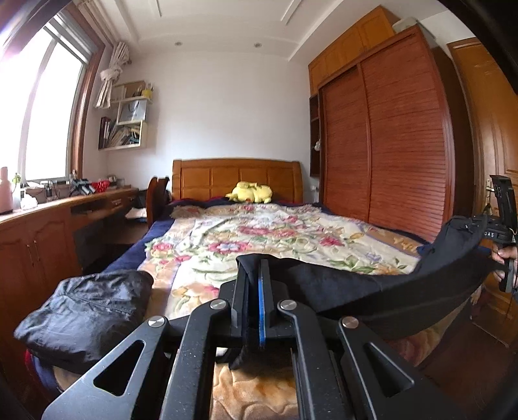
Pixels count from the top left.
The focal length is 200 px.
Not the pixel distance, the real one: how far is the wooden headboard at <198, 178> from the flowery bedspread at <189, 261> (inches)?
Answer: around 55.1 in
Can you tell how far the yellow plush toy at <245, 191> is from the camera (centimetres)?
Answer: around 186.0 cm
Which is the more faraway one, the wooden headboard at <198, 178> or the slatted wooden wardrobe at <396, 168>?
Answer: the wooden headboard
